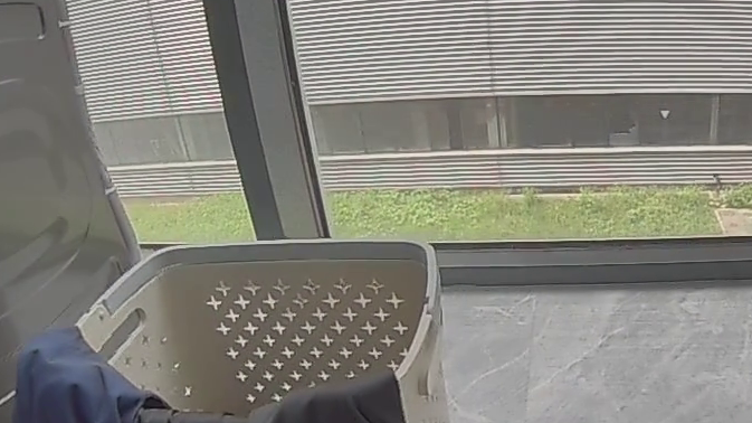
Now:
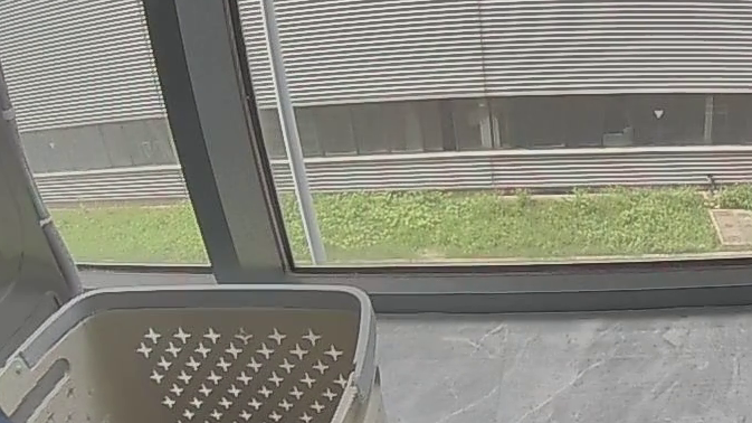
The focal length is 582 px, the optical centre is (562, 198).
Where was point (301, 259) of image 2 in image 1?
[338, 236]
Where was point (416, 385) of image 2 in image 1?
[453, 347]
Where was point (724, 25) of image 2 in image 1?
[736, 18]
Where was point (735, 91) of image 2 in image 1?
[746, 79]
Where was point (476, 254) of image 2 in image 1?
[504, 231]
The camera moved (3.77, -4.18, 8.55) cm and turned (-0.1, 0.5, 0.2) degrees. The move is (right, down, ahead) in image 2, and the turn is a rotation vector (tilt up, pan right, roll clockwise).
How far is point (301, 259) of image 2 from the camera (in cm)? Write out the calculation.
Same point in image 1: (338, 236)
Lens distortion: too large to triangulate
Estimated depth ≈ 114.6 cm
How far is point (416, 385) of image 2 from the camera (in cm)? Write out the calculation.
Same point in image 1: (453, 347)
Lens distortion: too large to triangulate
Estimated depth ≈ 91.7 cm
